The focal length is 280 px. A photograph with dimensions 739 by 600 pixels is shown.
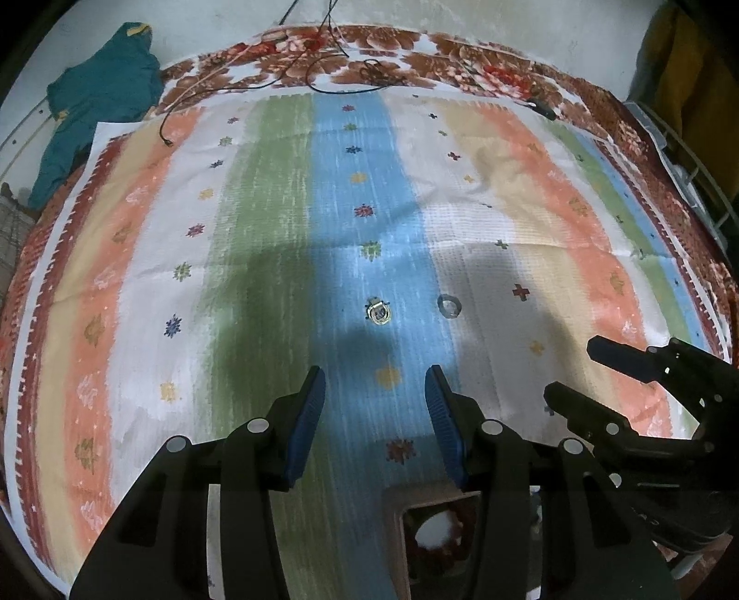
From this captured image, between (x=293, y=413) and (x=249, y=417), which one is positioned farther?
(x=249, y=417)

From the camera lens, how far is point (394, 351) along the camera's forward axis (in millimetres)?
225

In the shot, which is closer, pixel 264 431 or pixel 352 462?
pixel 264 431

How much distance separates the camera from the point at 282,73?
44.5 cm

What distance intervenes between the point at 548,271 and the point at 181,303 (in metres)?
0.376

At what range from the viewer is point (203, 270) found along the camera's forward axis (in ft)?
0.780

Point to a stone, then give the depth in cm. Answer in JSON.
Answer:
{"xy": [379, 314], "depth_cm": 23.8}

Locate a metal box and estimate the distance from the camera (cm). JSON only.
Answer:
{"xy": [430, 538], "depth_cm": 15.5}

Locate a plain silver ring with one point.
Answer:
[449, 306]

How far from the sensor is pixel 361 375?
21.4 centimetres

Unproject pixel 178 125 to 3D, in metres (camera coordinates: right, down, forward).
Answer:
(-0.366, -0.335, 0.353)

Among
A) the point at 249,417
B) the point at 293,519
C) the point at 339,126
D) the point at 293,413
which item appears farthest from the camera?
the point at 339,126

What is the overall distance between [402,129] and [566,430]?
0.439m

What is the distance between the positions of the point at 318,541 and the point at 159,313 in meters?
0.238

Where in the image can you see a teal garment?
(93, 102)

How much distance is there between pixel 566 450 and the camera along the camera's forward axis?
0.062m

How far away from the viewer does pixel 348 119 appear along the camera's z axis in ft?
1.207

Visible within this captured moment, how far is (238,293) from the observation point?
0.758 feet

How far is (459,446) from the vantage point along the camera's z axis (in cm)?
7.3

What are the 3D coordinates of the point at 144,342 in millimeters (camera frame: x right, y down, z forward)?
(-213, 35, 198)

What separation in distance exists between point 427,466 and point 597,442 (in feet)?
0.432

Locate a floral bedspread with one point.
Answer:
(462, 51)

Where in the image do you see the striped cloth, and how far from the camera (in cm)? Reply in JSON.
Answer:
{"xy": [259, 231], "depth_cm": 26.4}
